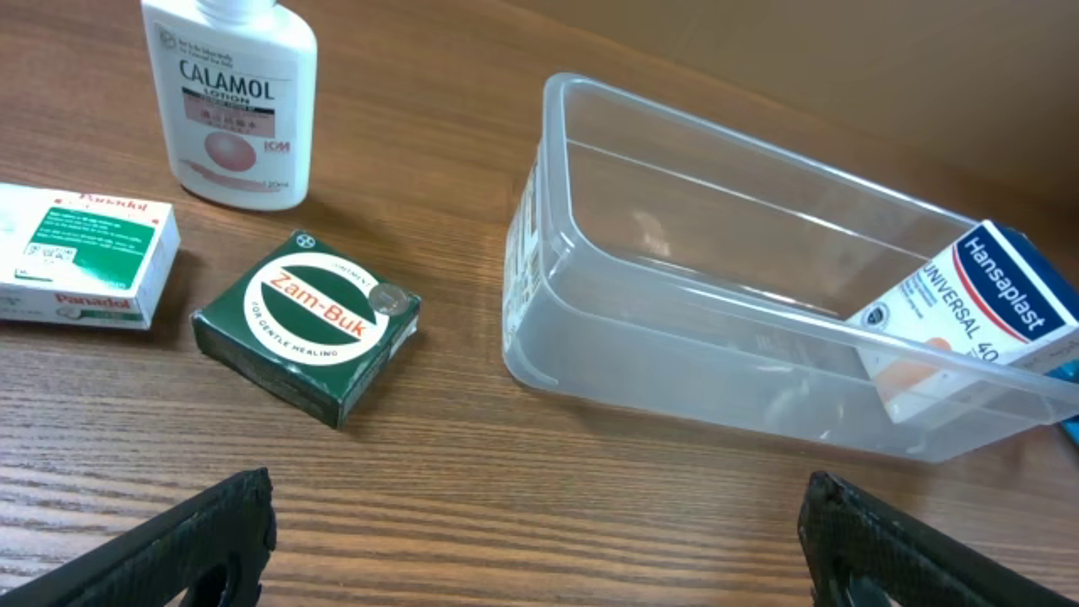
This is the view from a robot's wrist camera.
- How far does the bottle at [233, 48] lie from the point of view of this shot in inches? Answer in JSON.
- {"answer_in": 8.2}
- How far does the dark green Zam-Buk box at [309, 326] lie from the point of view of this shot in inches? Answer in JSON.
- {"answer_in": 8.5}
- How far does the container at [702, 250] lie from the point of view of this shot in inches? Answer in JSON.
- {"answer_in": 14.2}
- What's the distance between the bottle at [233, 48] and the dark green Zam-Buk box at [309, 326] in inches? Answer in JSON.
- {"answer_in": 4.3}
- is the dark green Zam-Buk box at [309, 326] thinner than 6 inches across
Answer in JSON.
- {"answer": true}
